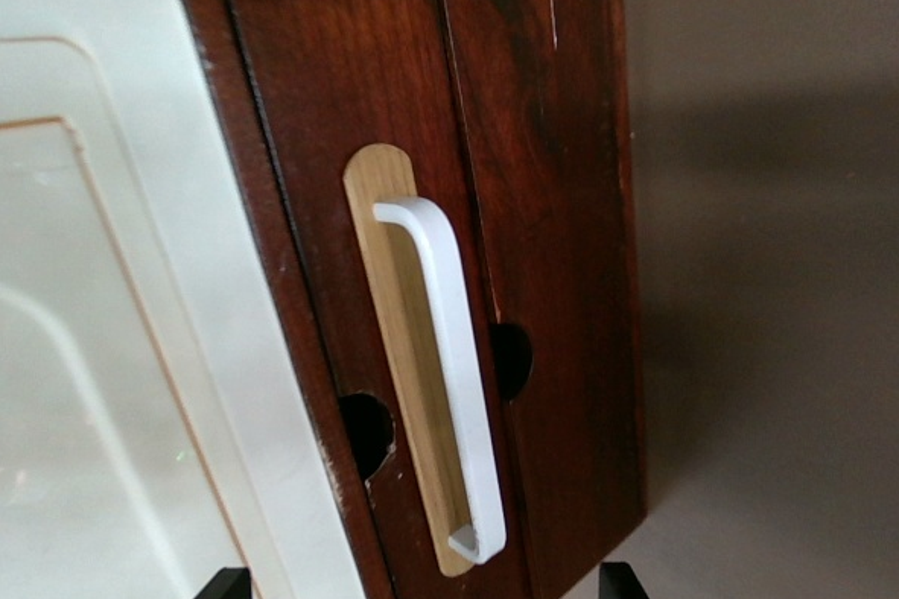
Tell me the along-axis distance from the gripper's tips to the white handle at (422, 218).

Estimated 6 centimeters.

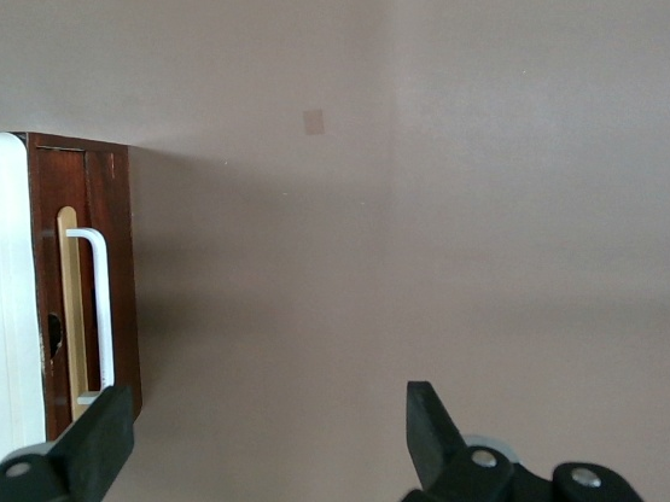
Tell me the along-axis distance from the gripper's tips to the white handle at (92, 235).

Estimated 27 centimeters.

